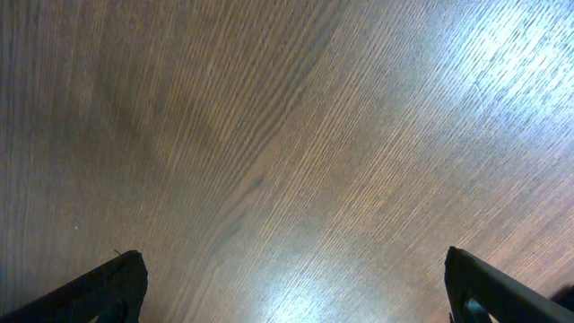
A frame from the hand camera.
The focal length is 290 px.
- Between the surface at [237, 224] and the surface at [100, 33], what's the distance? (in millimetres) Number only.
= 171
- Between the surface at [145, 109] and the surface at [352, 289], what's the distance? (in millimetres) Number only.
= 244
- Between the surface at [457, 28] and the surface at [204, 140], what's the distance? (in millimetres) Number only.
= 185
